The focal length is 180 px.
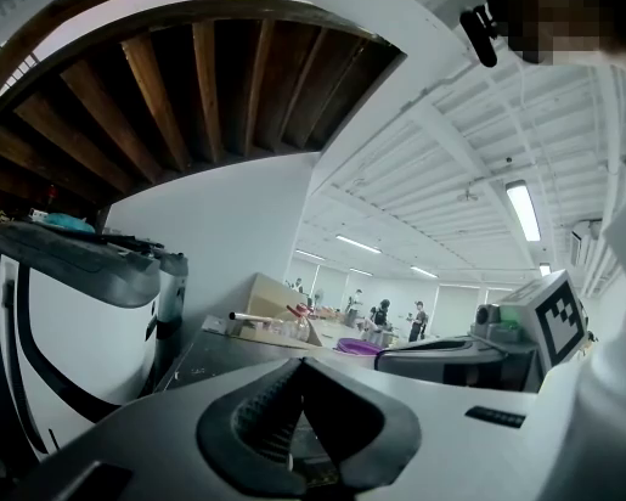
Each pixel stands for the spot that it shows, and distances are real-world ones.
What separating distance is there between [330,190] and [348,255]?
2985 mm

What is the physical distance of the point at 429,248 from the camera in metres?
3.774

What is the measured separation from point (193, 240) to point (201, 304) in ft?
1.835

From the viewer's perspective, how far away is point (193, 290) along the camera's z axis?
53.35 inches

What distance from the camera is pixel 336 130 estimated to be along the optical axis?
155.9 centimetres

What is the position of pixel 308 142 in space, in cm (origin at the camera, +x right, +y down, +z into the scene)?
(-3.7, -109.4, 175.7)

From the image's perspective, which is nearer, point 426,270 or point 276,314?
point 276,314

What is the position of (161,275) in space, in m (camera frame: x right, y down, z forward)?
(-0.843, 0.122, 0.829)

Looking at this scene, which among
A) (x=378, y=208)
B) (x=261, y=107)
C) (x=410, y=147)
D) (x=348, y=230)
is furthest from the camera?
(x=348, y=230)

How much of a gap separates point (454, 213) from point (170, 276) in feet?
10.996

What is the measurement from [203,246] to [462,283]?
5798 millimetres

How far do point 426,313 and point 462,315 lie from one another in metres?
0.977

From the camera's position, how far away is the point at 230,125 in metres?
1.153

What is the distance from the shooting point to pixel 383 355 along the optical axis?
0.149 meters

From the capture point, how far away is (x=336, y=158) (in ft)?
5.734

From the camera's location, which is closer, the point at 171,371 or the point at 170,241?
the point at 171,371

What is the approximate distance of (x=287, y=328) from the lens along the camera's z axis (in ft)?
3.374

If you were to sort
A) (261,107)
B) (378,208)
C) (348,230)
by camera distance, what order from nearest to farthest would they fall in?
(261,107) < (378,208) < (348,230)

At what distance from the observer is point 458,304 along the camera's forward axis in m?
4.168

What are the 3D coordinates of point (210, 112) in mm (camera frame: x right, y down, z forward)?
(-601, -866, 905)

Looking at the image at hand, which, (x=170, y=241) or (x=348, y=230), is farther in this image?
(x=348, y=230)

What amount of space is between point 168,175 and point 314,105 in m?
1.292

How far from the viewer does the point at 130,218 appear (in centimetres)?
115.2
